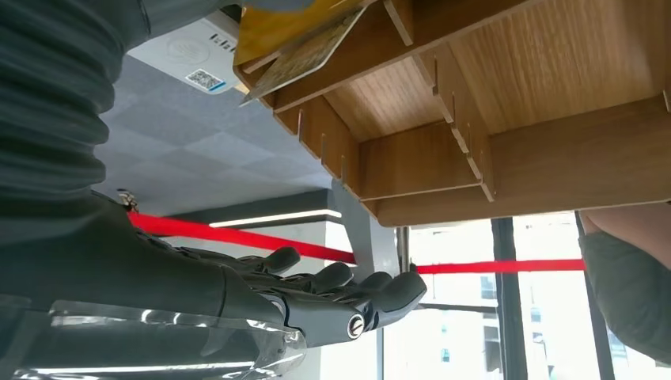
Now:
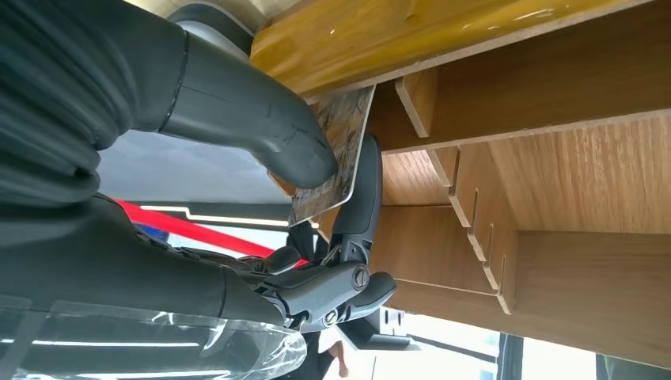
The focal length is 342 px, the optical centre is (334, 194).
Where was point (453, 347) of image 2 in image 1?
[454, 306]
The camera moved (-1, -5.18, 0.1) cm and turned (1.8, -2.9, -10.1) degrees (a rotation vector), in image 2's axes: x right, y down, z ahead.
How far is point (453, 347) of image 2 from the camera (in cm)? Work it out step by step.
In image 1: (454, 306)
Lens distortion: small
Corrected for the turn = (454, 306) rotated by (-1.8, 2.9, 10.1) degrees = (452, 342)
Shift in y = 342 − 347 = -5 px, too small to triangulate
Depth by eye ≈ 337.2 cm
